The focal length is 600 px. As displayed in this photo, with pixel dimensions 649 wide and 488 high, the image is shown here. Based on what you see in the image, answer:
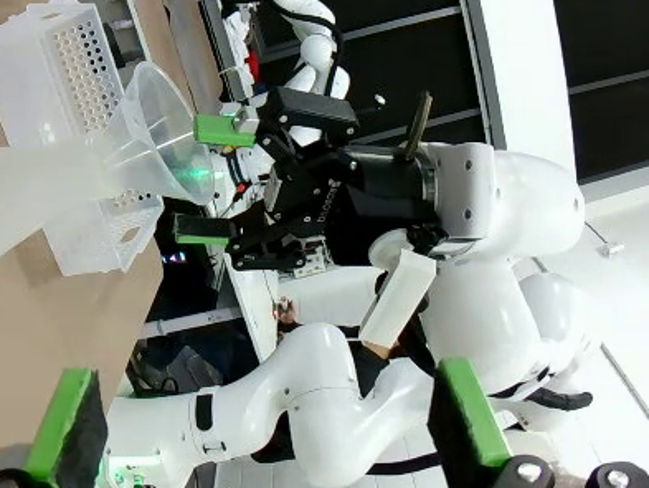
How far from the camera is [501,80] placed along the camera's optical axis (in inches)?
170.83

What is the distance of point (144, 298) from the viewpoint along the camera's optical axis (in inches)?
32.29

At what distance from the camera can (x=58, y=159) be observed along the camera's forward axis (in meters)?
0.348

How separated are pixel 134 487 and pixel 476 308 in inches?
24.27

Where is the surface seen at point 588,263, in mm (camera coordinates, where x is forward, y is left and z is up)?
(4188, -1982, -163)

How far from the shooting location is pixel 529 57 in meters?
4.272

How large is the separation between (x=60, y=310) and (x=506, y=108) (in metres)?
4.380

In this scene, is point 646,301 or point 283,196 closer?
point 283,196

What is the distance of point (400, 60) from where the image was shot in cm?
441.8

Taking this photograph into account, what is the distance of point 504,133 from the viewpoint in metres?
4.556

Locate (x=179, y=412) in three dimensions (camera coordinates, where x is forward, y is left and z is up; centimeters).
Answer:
(83.7, 20.9, -25.0)

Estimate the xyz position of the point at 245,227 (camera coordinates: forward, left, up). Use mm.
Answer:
(429, 57, 12)

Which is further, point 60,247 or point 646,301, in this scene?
point 646,301

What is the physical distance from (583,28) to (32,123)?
184.06 inches

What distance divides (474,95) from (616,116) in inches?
51.49

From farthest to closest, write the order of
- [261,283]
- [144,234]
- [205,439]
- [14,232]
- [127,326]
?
1. [261,283]
2. [205,439]
3. [127,326]
4. [144,234]
5. [14,232]

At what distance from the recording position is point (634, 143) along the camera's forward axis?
15.621 ft

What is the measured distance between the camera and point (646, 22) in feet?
13.961

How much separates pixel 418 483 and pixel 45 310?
278.8 centimetres

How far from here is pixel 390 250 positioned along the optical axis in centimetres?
38.9

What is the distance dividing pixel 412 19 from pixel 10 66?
163.45 inches

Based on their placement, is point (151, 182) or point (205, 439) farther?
point (205, 439)

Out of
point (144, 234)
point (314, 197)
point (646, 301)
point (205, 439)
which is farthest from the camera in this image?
point (646, 301)
